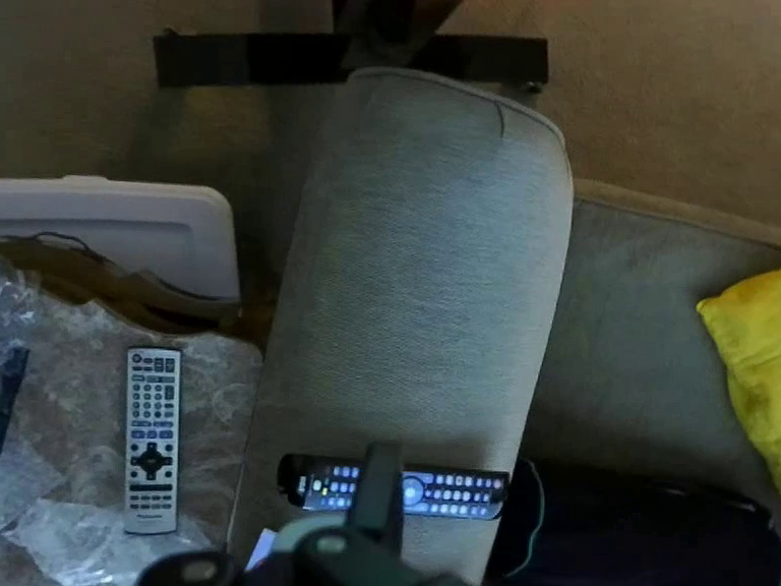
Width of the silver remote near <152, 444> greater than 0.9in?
Yes
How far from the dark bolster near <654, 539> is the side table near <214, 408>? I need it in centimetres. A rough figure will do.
About 54cm
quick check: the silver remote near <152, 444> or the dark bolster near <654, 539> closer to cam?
The silver remote
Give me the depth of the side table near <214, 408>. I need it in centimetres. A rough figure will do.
About 79cm
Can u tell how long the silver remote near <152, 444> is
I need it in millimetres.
About 193mm
